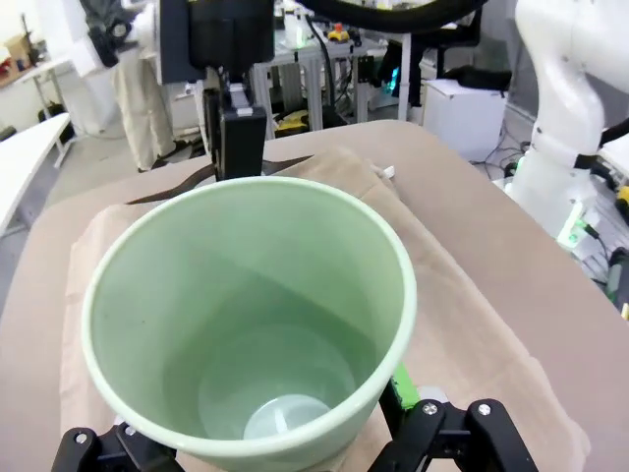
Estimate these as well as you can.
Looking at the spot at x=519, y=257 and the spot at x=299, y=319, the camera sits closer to the spot at x=299, y=319.
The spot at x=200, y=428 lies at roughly 0.132 metres from the camera.
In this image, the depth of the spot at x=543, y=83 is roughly 0.399 metres.
